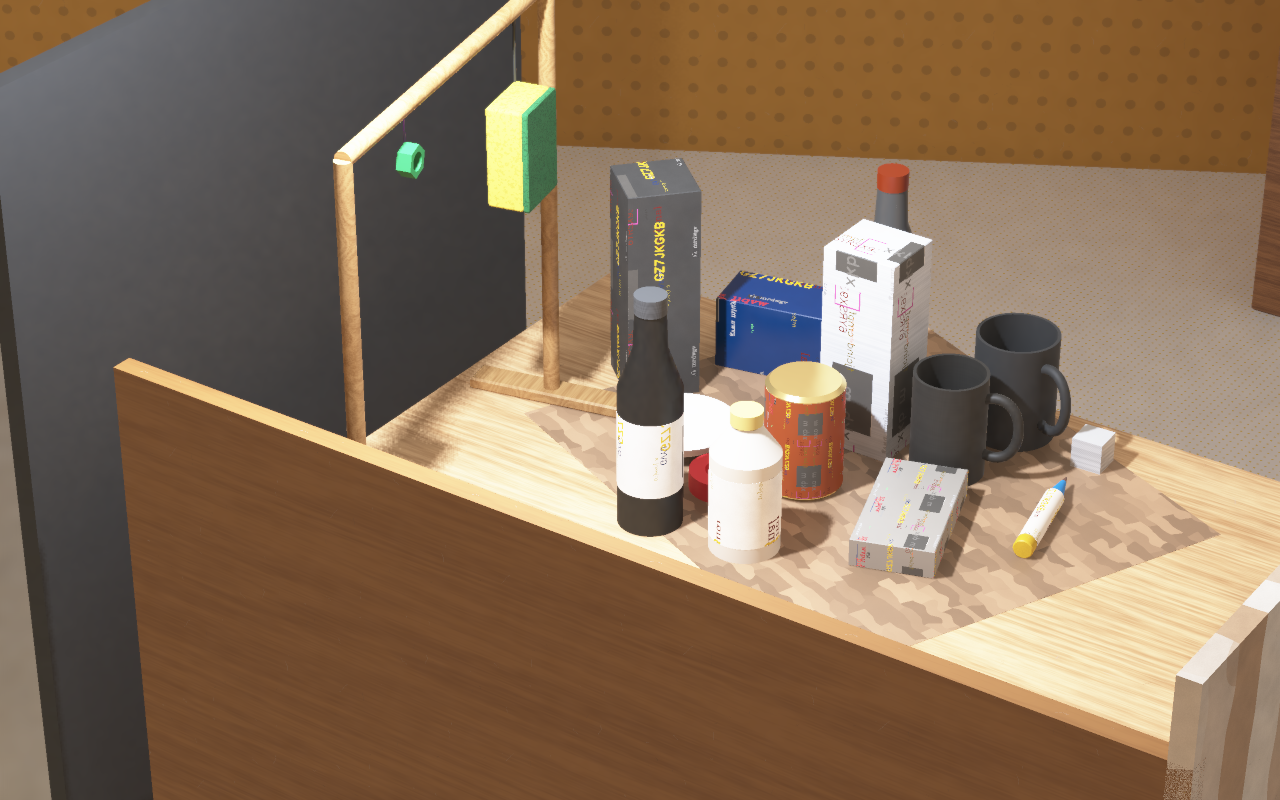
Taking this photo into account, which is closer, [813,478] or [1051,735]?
[1051,735]

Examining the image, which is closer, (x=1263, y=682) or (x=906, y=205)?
(x=1263, y=682)

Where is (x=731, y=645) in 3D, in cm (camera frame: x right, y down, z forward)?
(6.9, 18.6, 245.3)

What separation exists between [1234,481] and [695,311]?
530mm

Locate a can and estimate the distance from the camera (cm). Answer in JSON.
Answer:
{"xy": [807, 427], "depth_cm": 291.8}

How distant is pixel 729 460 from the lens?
282.7cm

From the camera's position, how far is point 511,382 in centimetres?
312.7

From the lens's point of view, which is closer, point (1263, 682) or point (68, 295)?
point (1263, 682)

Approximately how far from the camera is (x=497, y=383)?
3127 mm

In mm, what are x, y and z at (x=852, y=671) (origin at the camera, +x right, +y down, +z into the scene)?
(157, 201, 2392)

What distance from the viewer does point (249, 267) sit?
3043 millimetres

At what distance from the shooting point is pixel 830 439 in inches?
115.49

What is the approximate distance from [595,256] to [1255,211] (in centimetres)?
113.4

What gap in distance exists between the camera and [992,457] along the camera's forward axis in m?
2.98

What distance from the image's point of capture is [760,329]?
314.0 cm

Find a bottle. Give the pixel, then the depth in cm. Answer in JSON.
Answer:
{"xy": [745, 488], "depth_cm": 283.2}

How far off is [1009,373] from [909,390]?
0.09 metres

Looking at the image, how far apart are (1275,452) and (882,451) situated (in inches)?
76.67

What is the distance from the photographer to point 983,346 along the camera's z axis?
3.00 meters
